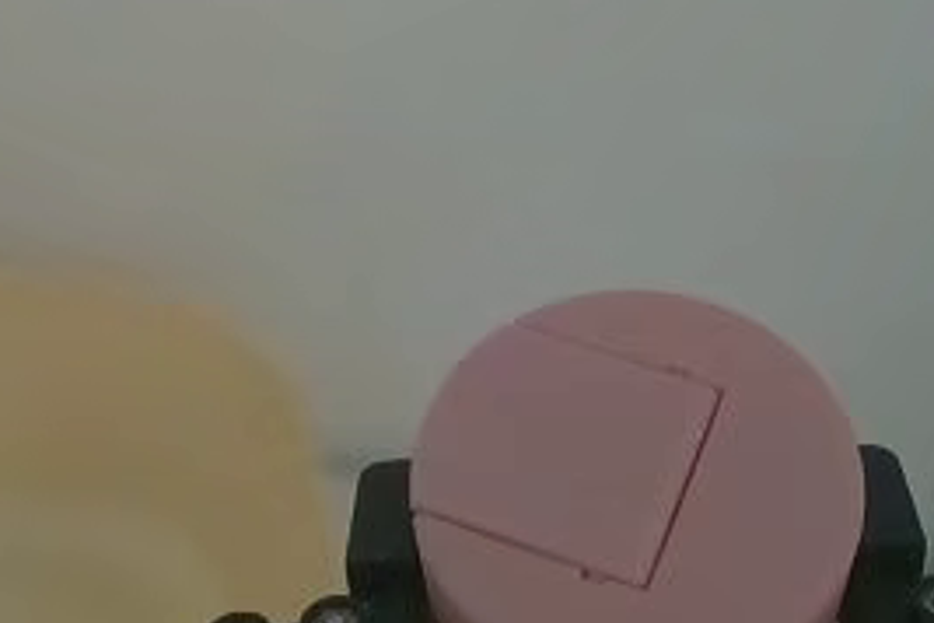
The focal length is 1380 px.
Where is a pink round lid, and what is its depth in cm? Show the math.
Position in the image: (634, 467)
Edges: (418, 525), (858, 525)
Span in the image = 858 − 418 = 440 px
Actual span ≈ 5.0 cm
Depth = focal length × actual span ÷ span in the image = 1380 × 5.0 ÷ 440 = 15.7 cm
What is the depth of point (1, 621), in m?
0.34
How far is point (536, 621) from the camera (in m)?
0.15
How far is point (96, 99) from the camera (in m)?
0.36
